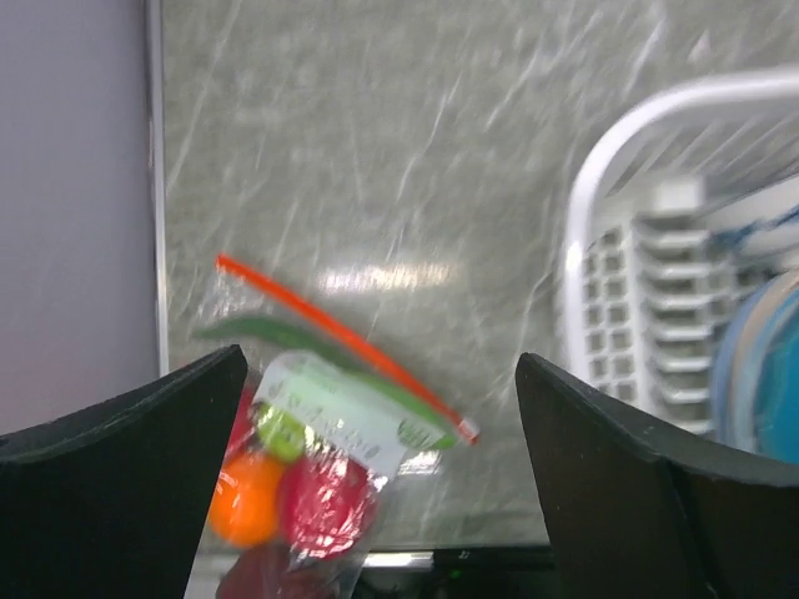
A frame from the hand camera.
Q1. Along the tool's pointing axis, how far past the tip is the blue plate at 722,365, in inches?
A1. 4.0in

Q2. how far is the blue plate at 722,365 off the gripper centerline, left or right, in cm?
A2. 23.0cm right

